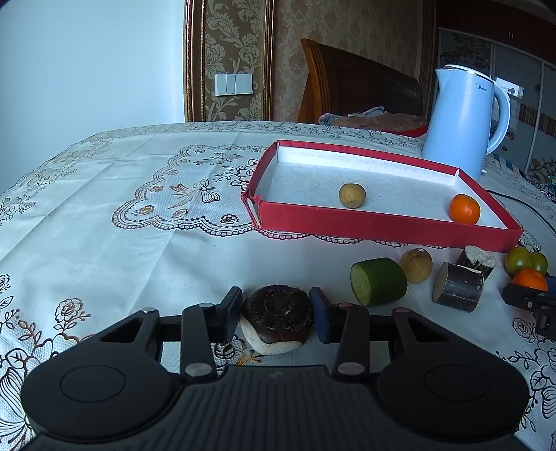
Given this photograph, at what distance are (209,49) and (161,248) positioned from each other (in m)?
0.904

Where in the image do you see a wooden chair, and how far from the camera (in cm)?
[347, 83], 128.8 cm

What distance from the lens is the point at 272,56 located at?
0.973 m

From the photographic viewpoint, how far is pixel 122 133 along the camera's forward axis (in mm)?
590

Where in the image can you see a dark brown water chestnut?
(276, 317)

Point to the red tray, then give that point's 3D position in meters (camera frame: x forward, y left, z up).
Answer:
(382, 223), at (0.218, -0.096, 0.006)

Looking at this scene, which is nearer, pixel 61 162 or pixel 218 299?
pixel 218 299

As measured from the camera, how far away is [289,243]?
22.7cm

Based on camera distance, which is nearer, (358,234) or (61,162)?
(358,234)

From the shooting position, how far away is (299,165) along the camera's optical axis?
37.9 centimetres

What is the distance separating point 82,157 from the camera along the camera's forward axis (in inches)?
17.20

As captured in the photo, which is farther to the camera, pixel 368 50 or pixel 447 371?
pixel 368 50

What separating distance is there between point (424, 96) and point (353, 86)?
1.846m

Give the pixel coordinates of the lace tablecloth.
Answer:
(121, 207)

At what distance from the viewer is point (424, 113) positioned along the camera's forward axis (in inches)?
101.59

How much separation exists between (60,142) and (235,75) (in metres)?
0.739

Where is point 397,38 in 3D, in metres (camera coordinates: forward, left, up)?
(1.631, -1.079, 1.691)

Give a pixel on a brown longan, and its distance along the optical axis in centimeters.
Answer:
(352, 195), 26.7 centimeters

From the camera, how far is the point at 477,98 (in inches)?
13.55

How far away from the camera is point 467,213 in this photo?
246 mm

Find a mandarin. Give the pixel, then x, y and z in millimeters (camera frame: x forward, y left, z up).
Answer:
[465,209], at (248, -225, 26)

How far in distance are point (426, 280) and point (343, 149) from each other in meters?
0.247

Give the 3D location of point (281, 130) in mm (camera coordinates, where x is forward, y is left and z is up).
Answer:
(576, -16, 232)
